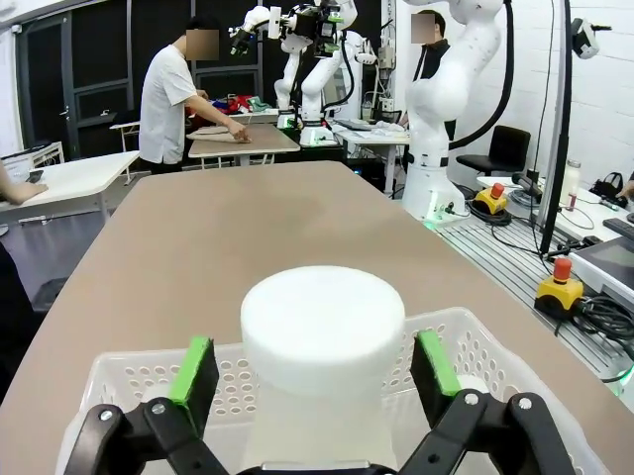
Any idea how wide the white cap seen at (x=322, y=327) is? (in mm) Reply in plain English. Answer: Measured across, the white cap seen at (x=322, y=327) comes to 47 millimetres.
